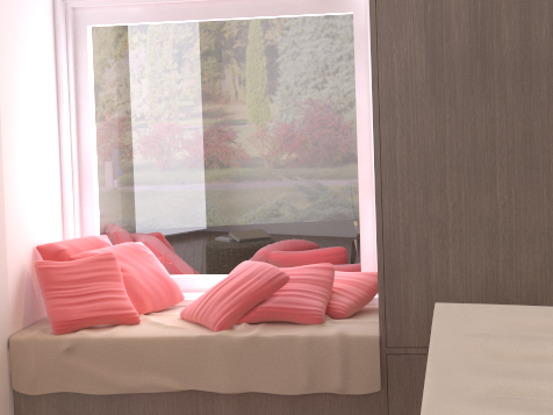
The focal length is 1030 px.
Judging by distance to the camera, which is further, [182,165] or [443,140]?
[182,165]

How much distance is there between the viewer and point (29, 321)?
415cm

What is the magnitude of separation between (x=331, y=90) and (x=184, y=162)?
0.73 m

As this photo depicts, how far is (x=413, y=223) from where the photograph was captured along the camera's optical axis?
370cm

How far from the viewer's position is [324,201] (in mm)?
4464

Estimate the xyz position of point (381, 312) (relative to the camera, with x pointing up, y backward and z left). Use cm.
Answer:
(-38, -374, -38)

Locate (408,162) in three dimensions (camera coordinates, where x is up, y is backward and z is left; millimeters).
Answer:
(163, -3679, -472)

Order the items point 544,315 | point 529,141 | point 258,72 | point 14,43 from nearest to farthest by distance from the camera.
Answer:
point 544,315, point 529,141, point 14,43, point 258,72

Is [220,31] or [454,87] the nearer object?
[454,87]

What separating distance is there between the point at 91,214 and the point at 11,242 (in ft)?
2.20

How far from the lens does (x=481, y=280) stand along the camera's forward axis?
368 centimetres

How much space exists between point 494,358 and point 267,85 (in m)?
1.92

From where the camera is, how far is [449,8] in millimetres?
3611

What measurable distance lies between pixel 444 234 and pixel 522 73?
63cm

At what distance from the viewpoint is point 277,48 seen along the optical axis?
4439 millimetres

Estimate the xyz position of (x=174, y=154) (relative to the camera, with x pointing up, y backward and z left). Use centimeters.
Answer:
(24, -455, 45)

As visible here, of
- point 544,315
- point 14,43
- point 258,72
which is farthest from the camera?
point 258,72

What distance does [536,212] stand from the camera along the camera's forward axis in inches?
143

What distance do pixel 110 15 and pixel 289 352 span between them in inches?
68.6

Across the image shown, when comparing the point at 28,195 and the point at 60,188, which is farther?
the point at 60,188

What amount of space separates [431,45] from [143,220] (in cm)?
162

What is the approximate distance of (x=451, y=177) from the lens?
3.66m

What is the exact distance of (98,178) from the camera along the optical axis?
15.1ft
